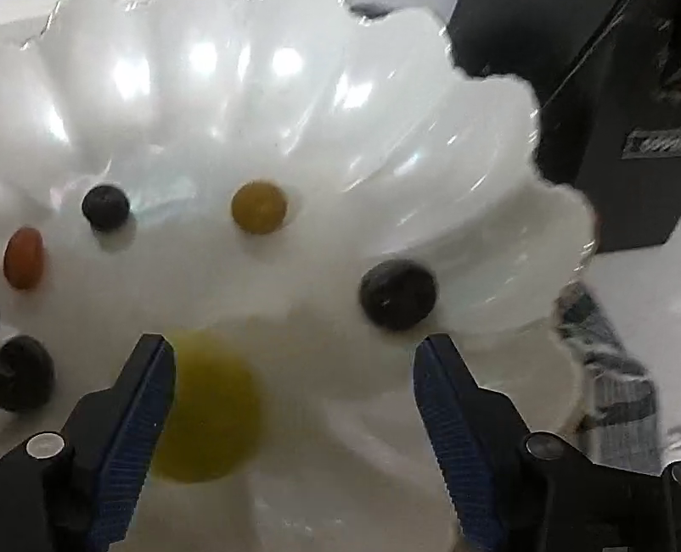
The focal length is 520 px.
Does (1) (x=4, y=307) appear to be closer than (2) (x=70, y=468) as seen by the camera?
No

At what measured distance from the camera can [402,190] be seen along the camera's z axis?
219mm

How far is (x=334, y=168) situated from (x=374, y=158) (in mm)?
19

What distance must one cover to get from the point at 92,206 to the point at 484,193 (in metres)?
0.164

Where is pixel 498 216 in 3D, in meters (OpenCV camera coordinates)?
(0.058, -0.021, 0.186)

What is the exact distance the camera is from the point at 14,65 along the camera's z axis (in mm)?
206

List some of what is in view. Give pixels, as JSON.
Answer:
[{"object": "green fruit", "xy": [207, 404]}]

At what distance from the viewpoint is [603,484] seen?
0.076 meters

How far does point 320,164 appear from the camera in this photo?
236 mm

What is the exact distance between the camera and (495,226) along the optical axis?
0.185 m

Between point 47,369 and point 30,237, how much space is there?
0.063 metres

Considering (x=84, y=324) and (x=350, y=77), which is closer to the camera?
(x=84, y=324)

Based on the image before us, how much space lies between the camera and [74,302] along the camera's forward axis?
0.196 m

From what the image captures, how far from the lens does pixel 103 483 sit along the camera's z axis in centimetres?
7.3

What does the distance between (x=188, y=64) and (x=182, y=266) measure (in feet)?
0.355

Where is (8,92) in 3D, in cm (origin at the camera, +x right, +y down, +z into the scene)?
(-16.3, -8.6, 20.7)

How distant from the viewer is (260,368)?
0.190m

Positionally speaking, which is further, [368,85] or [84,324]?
[368,85]
